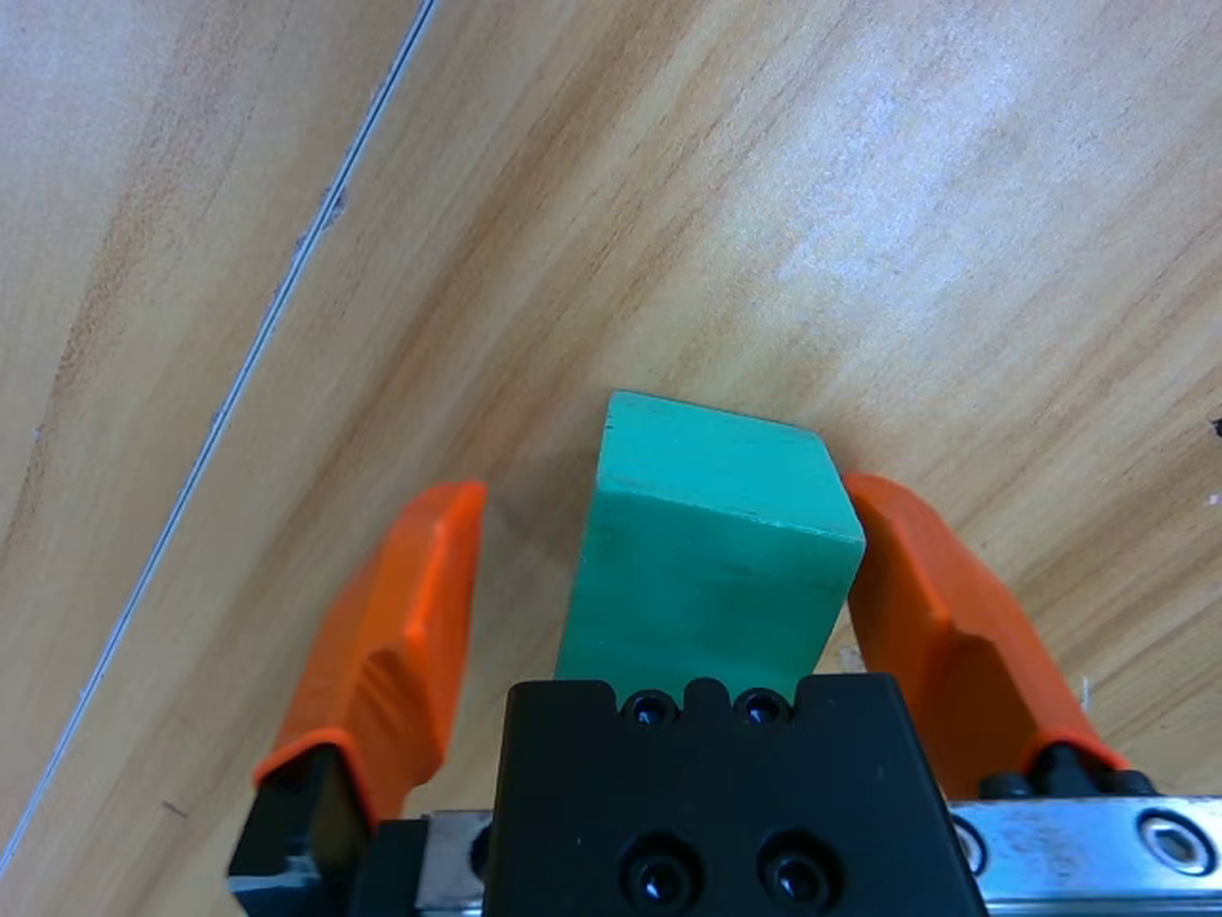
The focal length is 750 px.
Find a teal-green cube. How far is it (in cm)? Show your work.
Pixel: (722, 545)
Endpoints: (584, 539), (846, 591)
Size in pixels = √((846 − 584)² + (591 − 539)²) = 267 px
True size ≈ 3.9 cm
Distance = focal length × true size / size in pixels = 750 × 3.9 / 267 = 11.0 cm
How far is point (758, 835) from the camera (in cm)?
6.5
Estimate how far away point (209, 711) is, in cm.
18.7
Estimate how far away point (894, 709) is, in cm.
7.7
